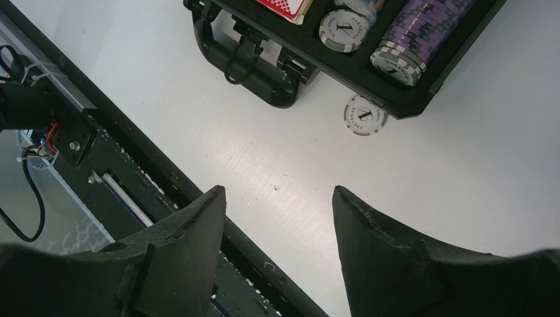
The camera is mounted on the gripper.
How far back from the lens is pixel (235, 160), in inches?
13.0 inches
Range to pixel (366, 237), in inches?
3.6 inches
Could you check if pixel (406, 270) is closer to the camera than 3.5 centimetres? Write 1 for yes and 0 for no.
0
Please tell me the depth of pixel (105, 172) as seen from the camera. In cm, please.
40.5 centimetres
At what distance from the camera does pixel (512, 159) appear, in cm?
23.5 centimetres
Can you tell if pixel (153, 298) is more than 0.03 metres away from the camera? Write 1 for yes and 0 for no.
1
